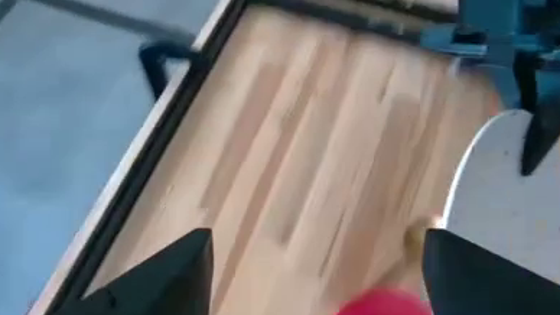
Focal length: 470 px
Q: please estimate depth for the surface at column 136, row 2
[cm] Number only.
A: 205.3
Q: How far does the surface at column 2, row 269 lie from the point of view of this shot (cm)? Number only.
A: 143.3
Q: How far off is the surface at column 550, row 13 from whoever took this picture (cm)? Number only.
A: 32.0
